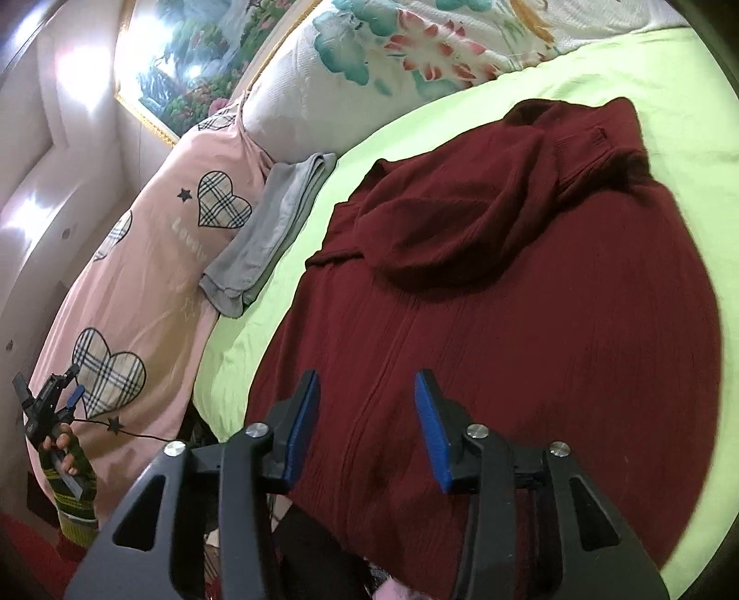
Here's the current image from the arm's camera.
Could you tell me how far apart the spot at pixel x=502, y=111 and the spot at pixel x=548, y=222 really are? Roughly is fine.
28 cm
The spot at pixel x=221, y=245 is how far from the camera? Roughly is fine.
76 cm
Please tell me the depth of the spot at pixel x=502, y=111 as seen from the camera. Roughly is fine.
33 cm
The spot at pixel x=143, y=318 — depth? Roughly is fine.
53 cm
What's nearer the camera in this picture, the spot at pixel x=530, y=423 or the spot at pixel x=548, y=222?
the spot at pixel x=530, y=423
